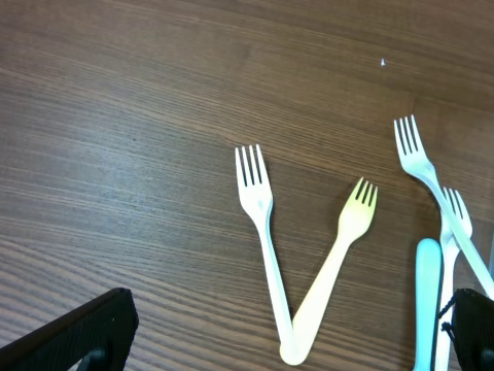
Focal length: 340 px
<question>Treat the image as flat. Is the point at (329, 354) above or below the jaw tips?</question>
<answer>The point at (329, 354) appears below the jaw tips in the image.</answer>
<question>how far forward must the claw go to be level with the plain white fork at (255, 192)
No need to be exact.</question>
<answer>17 cm from the fingertips.</answer>
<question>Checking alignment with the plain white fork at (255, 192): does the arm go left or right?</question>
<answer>Going by the photo, left.</answer>
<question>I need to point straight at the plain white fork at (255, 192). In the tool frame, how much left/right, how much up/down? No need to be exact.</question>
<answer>You'd move 3 cm to the left and 5 cm down.</answer>
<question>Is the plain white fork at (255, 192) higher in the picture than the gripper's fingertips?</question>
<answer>Yes.</answer>
